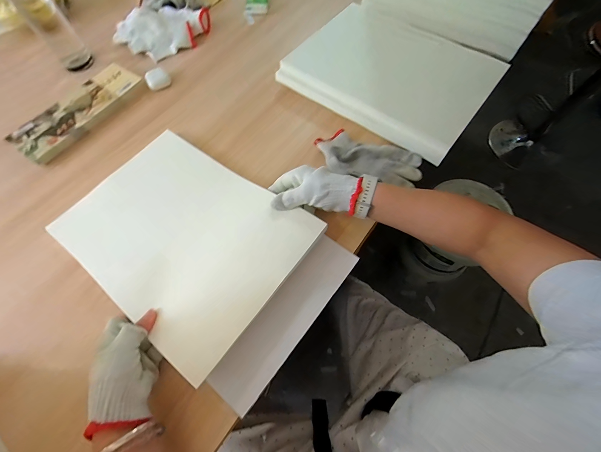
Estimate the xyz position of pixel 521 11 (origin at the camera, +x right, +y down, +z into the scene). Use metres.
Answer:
(0.435, -0.422, 0.543)

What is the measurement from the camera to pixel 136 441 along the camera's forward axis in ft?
0.93

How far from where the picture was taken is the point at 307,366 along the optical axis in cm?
106.1

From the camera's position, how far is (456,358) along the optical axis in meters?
0.54

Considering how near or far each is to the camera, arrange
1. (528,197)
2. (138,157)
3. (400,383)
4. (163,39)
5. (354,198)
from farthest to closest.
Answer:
(528,197) → (163,39) → (138,157) → (400,383) → (354,198)

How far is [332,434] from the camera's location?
49.4 centimetres

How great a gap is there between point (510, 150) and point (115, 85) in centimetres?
171.1

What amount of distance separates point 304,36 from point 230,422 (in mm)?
947

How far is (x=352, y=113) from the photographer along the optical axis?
532 mm

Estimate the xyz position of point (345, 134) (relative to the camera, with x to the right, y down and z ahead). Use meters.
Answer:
(0.084, -0.172, 0.517)

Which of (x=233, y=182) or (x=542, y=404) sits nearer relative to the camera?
(x=542, y=404)

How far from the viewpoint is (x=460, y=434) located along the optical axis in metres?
0.25

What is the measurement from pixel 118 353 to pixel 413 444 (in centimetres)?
32.9

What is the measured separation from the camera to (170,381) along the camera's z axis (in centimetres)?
36.0

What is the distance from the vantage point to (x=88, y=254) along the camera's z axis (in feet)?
1.37

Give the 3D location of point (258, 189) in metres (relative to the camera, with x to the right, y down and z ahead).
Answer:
(-0.070, -0.060, 0.458)

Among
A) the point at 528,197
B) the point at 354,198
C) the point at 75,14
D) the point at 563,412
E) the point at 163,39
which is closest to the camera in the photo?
the point at 563,412

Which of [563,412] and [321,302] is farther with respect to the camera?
[321,302]

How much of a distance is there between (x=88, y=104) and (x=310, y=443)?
0.78m

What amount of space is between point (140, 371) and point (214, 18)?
0.79 metres

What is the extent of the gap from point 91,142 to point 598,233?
2.16m

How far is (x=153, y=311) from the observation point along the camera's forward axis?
1.182 feet

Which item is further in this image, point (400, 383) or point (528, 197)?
point (528, 197)
